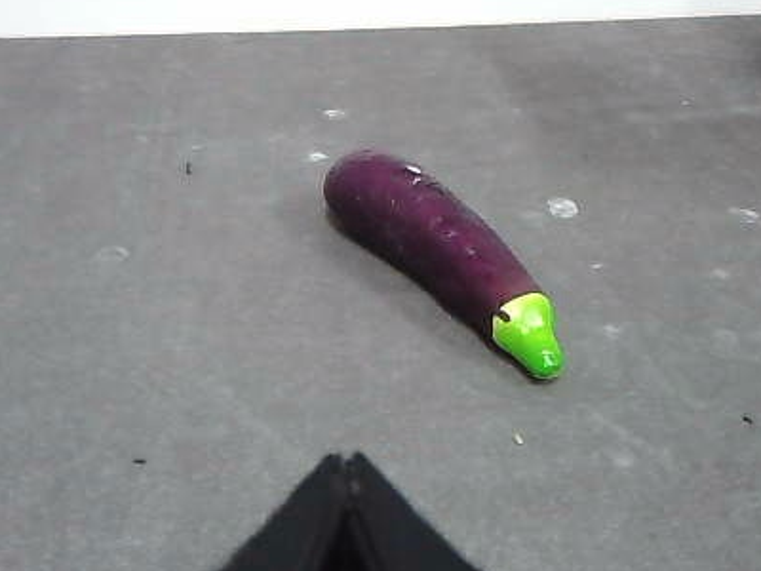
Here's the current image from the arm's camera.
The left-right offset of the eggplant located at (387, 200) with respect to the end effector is 19 mm to the right.
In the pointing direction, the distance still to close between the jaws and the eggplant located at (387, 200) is 280 mm.
